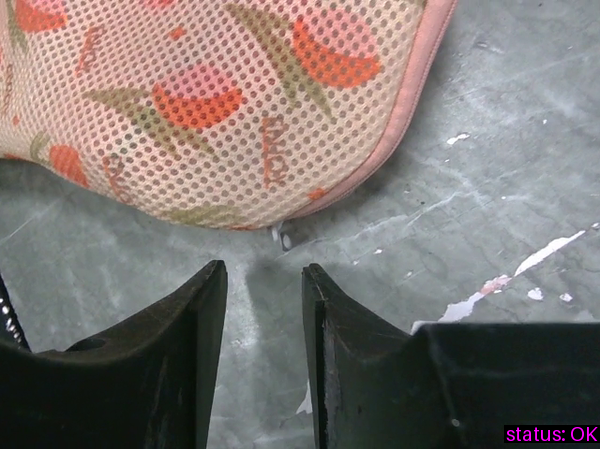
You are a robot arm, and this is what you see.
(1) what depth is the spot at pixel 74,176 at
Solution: 14.0 cm
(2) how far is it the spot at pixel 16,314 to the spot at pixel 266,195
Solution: 15.3 cm
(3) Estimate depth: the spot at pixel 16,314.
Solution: 19.1 cm
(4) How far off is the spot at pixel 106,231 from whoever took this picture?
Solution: 18.4 cm
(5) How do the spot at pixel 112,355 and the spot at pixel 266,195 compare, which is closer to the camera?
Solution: the spot at pixel 112,355
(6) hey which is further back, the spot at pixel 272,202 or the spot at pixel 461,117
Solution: the spot at pixel 461,117
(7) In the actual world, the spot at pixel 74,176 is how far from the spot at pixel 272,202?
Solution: 7.3 cm
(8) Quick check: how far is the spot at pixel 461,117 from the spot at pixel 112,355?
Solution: 13.8 cm
